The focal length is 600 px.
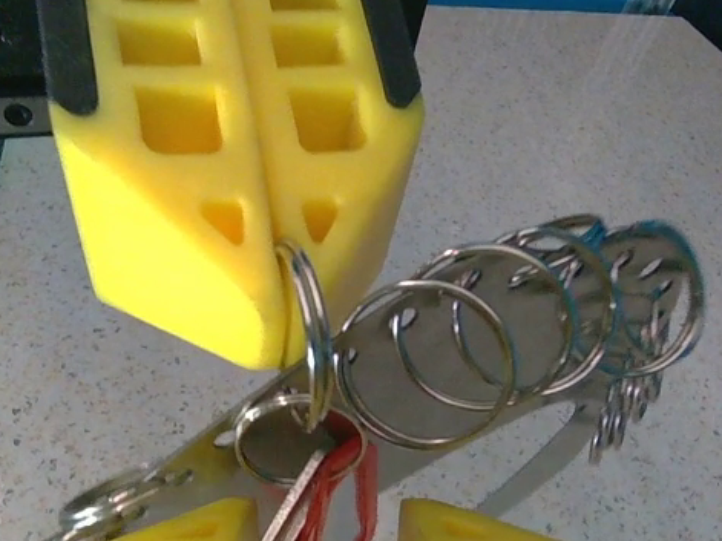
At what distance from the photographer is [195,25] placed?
0.082 m

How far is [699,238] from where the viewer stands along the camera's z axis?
1.498ft

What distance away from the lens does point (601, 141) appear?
526mm

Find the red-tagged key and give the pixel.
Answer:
(341, 520)

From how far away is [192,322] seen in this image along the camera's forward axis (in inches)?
3.11

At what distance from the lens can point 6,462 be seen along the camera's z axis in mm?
256

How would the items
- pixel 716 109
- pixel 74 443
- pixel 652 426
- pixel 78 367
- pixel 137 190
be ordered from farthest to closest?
1. pixel 716 109
2. pixel 652 426
3. pixel 78 367
4. pixel 74 443
5. pixel 137 190

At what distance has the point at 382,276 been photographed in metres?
0.377

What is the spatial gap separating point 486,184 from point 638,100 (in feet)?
0.762

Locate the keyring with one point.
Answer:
(313, 316)

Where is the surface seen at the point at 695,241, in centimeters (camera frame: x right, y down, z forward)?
(24.3, -2.0, 45.4)

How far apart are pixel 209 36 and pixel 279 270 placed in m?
0.035

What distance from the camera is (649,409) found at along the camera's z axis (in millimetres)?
341

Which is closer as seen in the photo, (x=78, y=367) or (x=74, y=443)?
(x=74, y=443)

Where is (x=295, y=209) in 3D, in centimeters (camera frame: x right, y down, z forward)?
(-0.8, -0.8, 7.6)

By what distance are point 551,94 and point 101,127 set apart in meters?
0.556

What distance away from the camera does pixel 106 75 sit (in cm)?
7.5

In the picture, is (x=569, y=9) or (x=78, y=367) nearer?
(x=78, y=367)

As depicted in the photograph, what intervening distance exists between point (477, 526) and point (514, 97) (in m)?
0.525
